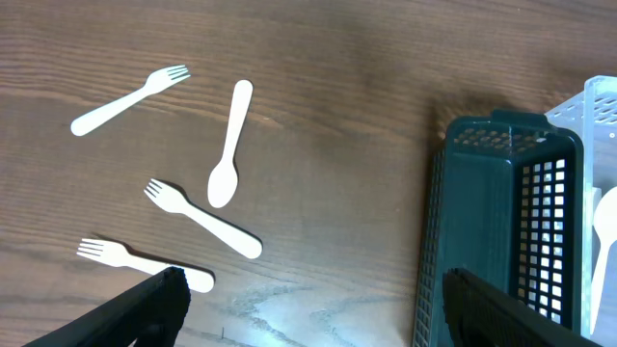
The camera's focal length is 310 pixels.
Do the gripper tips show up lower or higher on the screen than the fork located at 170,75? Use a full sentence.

The gripper tips are lower in the photo.

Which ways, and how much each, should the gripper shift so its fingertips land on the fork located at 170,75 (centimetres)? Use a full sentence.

From the current fingertip position, the fork located at 170,75 is reached by moving 17.9 cm left, 1.0 cm up and 34.1 cm forward.

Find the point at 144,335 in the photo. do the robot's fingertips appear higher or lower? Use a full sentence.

In the photo, the robot's fingertips appear higher than the point at 144,335.

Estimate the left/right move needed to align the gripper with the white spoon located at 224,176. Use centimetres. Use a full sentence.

With respect to the gripper tips, the lateral displacement of the white spoon located at 224,176 is 10.4 cm left.

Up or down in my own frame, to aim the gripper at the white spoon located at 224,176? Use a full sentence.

In the gripper's own frame, the vertical direction toward the white spoon located at 224,176 is down.

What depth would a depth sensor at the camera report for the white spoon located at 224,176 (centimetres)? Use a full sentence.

The camera sees the white spoon located at 224,176 at a depth of 37.8 cm.

